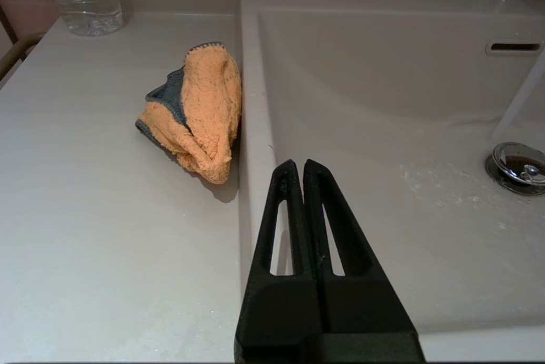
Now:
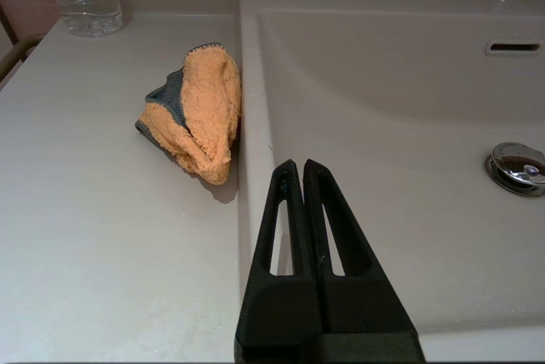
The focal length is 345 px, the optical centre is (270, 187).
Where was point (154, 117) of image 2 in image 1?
[155, 116]
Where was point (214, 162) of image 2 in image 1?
[215, 161]
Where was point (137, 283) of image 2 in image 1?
[137, 283]
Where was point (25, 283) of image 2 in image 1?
[25, 283]
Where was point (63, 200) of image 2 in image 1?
[63, 199]
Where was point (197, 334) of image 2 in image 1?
[198, 333]
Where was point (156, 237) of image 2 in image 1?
[157, 237]
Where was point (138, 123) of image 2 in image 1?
[138, 122]
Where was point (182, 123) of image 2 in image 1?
[183, 122]
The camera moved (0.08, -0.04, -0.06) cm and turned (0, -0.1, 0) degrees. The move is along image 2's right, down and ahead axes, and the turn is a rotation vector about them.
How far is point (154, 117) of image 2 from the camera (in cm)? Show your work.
Same point in image 1: (155, 116)
Lens distortion: small
Corrected for the turn = (155, 116) rotated by (0, 0.1, 0) degrees = (156, 116)
Shift in x = 156 - 154 = 2 px, too small to triangulate
Estimated depth ~ 24.4 cm
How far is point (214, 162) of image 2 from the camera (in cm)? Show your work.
Same point in image 1: (215, 161)
Lens distortion: small
Corrected for the turn = (215, 161) rotated by (0, 0.1, 0) degrees = (216, 161)
Shift in x = 216 - 214 = 2 px, too small to triangulate
Estimated depth ~ 21.5 cm
